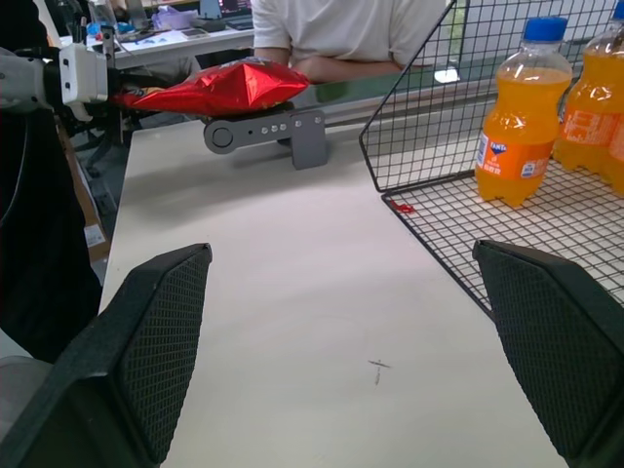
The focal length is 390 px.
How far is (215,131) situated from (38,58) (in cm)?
17.9

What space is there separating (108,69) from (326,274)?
29.6cm

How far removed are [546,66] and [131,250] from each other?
0.410 metres

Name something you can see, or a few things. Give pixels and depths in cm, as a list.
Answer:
- bag (229,86): 41.7 cm

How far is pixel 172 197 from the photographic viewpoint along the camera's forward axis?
17.85 inches

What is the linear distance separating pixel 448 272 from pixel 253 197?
230 millimetres

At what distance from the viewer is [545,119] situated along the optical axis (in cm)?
33.9

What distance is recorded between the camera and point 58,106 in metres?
0.376

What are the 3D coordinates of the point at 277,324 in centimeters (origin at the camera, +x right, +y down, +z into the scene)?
(-2.2, 6.4, 27.6)

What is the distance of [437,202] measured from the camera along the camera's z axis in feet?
1.317

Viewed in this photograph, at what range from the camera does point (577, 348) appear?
6.5cm

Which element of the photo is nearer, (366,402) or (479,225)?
(366,402)

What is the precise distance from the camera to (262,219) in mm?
397

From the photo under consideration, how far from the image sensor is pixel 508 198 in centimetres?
38.3

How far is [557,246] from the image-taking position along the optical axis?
32.9 cm

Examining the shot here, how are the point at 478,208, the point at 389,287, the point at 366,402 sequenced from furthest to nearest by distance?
the point at 478,208 → the point at 389,287 → the point at 366,402

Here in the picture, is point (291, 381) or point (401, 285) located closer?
point (291, 381)

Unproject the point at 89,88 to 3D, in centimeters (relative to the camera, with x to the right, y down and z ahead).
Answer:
(-20.5, -13.7, 35.7)
